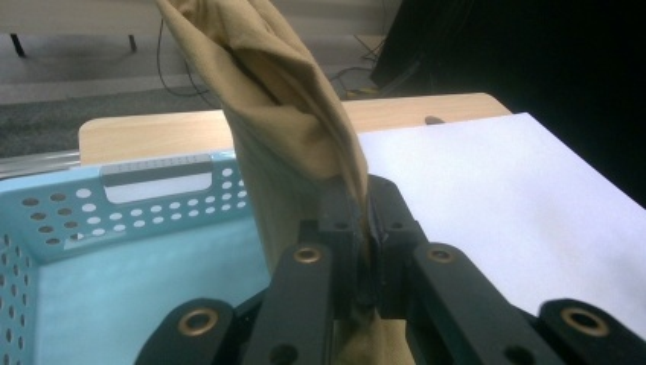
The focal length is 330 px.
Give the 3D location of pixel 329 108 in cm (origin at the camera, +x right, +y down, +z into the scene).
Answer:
(0.2, -2.3, 10.2)

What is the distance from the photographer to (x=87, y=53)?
1.418 m

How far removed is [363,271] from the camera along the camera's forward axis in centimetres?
9.0

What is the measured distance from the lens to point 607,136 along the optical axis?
0.970 metres

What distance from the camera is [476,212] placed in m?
0.449

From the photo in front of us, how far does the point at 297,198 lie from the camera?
130 mm

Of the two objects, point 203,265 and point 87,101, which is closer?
point 203,265

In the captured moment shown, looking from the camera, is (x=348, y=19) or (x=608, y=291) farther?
(x=348, y=19)

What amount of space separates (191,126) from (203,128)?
16mm

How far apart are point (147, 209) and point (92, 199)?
0.041m

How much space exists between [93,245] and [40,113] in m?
1.233

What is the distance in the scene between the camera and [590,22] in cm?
98.4

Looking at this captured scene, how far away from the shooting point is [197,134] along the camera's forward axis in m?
0.431

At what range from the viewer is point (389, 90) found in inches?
69.89

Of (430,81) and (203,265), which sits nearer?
(203,265)

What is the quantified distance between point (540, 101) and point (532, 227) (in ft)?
2.927

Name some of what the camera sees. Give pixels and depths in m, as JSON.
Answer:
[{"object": "cloth", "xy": [282, 130], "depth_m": 0.105}, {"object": "basket", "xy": [115, 228], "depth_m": 0.275}]

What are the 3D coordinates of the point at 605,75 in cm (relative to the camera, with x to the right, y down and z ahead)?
(82.5, -31.4, 95.9)
